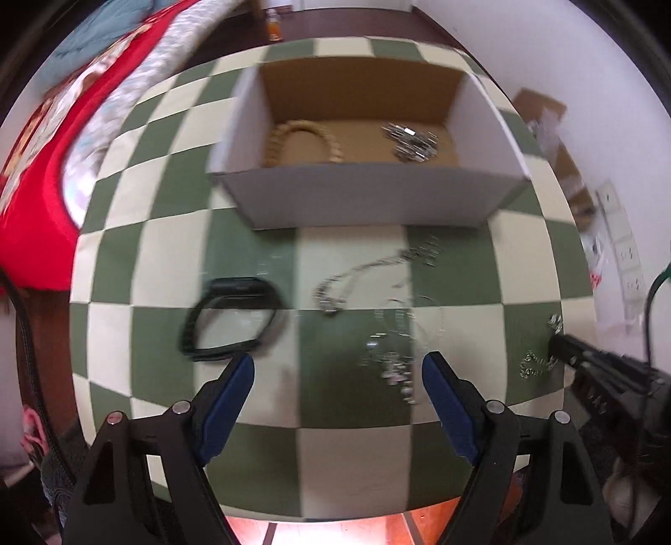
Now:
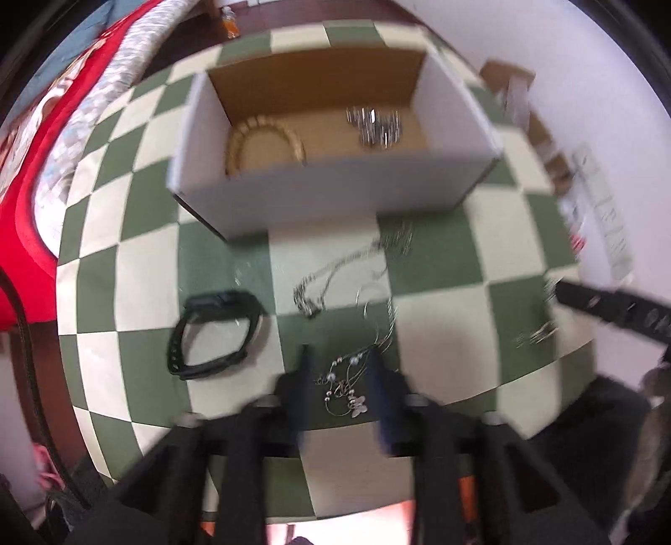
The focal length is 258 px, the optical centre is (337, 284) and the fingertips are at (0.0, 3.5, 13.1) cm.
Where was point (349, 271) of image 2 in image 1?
[374, 277]
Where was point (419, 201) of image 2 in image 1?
[447, 217]
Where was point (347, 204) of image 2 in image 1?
[380, 211]
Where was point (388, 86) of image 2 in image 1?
[426, 103]
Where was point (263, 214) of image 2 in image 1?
[296, 209]
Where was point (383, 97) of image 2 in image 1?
[420, 114]
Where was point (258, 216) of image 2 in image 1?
[291, 210]
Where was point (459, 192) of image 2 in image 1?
[485, 211]
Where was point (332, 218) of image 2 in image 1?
[362, 224]
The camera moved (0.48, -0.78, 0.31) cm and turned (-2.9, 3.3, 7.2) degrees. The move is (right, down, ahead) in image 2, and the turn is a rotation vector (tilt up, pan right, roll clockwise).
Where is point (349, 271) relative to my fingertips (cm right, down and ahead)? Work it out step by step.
Match in image 1: (374, 277)
Lens distortion: small
Corrected for the turn = (374, 277) rotated by (2.9, -3.3, -7.2) degrees = (357, 260)
Parallax in y = 260 - 271 = -11 px
Pixels from centre = 260 - 284 = -24 px
Depth = (focal length * move down - pixels from centre * move ahead) / parallax = (258 * (-0.78) - (-24) * 0.31) / (-11) = (-201.24 - (-7.44)) / (-11) = -193.8 / (-11) = 17.6 cm
Right of the camera = (x - centre x) * depth / focal length = (349 - 337) * 17.6 / 258 = 0.8 cm
Down from the camera = (y - centre y) * depth / focal length = (271 - 284) * 17.6 / 258 = -0.9 cm
From the fingertips = (right, down, depth) - fingertips = (0.8, -0.9, 17.6) - (0.0, 3.5, 13.1) = (0.8, -4.4, 4.5) cm
Would the fingertips close on that exact spot? no
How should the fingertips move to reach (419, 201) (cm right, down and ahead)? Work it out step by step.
Match in image 1: (447, 217)
Lens distortion: small
Corrected for the turn = (447, 217) rotated by (2.9, -3.3, -7.2) degrees = (422, 192)
Parallax in y = 192 - 201 = -9 px, too small to triangulate
Depth ~ 16.2 cm
Right of the camera ~ 5.6 cm
Down from the camera ~ -5.6 cm
From the fingertips = (right, down, depth) - fingertips = (5.6, -5.6, 16.2) - (0.0, 3.5, 13.1) = (5.6, -9.1, 3.1) cm
Would the fingertips close on that exact spot? no
